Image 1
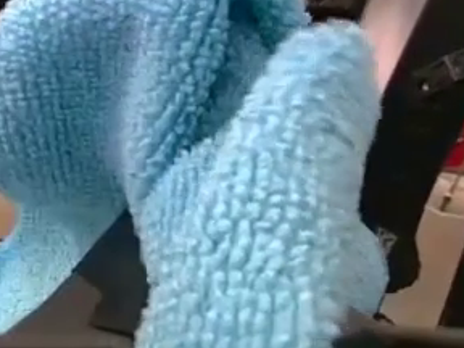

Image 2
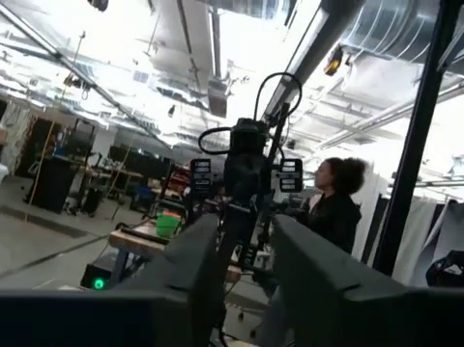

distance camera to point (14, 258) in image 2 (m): 3.018
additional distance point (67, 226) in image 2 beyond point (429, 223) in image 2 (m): 1.408
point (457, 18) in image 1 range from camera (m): 2.257
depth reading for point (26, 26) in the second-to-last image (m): 0.085
